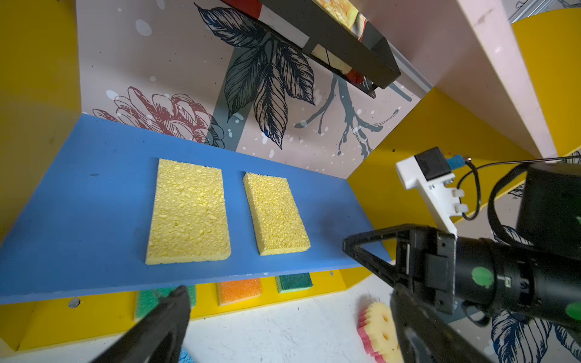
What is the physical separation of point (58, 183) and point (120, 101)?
301mm

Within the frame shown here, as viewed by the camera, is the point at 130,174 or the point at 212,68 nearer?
the point at 130,174

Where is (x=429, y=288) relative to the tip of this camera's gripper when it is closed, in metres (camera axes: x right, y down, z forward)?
(0.129, 0.045, 0.093)

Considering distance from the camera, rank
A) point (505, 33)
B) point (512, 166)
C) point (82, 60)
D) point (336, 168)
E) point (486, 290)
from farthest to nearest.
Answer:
point (336, 168) → point (82, 60) → point (512, 166) → point (486, 290) → point (505, 33)

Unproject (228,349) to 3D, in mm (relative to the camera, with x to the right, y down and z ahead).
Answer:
(-87, 233, 295)

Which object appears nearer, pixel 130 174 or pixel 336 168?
pixel 130 174

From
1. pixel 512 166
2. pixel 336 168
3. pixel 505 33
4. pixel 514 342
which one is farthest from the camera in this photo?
pixel 336 168

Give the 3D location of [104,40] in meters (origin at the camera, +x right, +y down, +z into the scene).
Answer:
(-0.319, -0.219, 0.351)

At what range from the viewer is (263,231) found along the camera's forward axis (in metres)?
0.259

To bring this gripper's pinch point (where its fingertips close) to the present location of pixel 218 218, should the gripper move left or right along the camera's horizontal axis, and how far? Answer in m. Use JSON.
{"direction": "left", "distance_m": 0.083}

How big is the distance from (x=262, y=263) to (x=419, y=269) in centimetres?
16.6

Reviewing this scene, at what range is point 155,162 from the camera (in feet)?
0.859

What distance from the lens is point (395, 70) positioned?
1.255 feet

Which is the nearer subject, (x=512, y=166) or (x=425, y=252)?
(x=425, y=252)

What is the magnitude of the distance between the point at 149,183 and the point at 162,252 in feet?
0.304

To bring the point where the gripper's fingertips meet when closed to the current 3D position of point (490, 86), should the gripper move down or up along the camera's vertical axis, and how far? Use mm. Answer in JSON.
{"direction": "up", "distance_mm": 112}

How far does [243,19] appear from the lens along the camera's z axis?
0.397 m

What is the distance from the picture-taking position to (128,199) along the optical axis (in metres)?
0.216

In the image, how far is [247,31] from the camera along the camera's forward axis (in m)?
0.412

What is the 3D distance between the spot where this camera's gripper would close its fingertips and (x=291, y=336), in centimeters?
32.9

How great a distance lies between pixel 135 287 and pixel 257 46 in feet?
1.449

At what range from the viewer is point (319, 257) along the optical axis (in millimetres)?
303

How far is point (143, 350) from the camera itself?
6.6cm

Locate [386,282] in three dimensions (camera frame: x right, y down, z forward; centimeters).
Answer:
(10.4, 10.4, 21.7)

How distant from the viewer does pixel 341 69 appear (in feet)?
1.153

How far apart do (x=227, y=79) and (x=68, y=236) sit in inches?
15.30

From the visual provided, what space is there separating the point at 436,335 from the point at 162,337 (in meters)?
0.095
